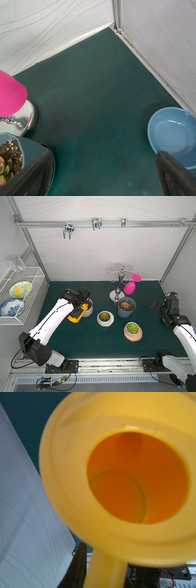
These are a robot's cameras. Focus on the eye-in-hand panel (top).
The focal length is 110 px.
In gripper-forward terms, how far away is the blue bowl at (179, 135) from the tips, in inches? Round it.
About 6 in.
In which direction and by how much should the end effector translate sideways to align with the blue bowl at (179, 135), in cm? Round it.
Right 19 cm.
